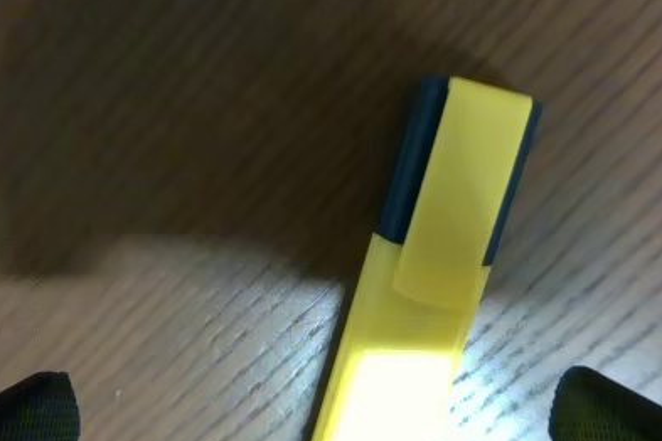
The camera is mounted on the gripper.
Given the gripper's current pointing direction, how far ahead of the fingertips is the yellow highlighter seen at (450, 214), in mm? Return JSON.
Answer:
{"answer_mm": 21}
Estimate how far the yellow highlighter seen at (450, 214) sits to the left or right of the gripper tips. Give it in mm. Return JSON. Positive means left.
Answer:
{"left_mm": -27}
